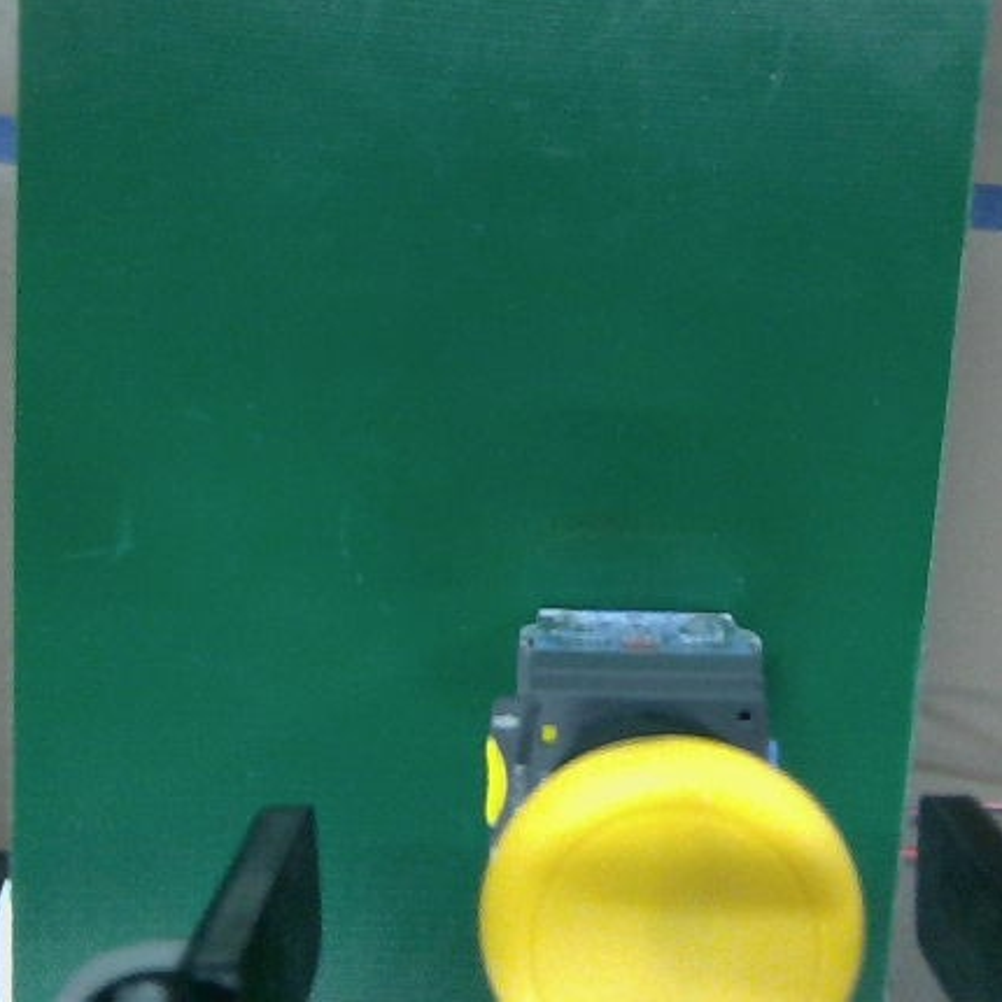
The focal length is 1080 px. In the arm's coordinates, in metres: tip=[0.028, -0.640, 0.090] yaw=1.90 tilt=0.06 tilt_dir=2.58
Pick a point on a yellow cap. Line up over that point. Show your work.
Yellow cap: at (669, 872)
Spot straight below the gripper: (611, 832)
Offset right in the image ≈ 0.004 m
Offset up in the image ≈ 0.008 m (measured in the arm's xy plane; from this camera angle, the point appears below the landing spot)
Image right, in the arm's axes = (cos(yaw), sin(yaw)) = (cos(1.90), sin(1.90)) = (-0.323, 0.946)
Image up, in the arm's axes = (-sin(yaw), cos(yaw)) = (-0.946, -0.323)
Move = offset right × image right + offset up × image up = 0.004 × (-0.323, 0.946) + 0.008 × (-0.946, -0.323) = (-0.009, 0.001) m
Goal = tip + move = (0.028, -0.640) + (-0.009, 0.001) = (0.019, -0.639) m
Distance to move = √((-0.009)² + 0.001²) = 0.009 m
Lined up before moving (within 0.02 m)? 0.009 < 0.02, so yes
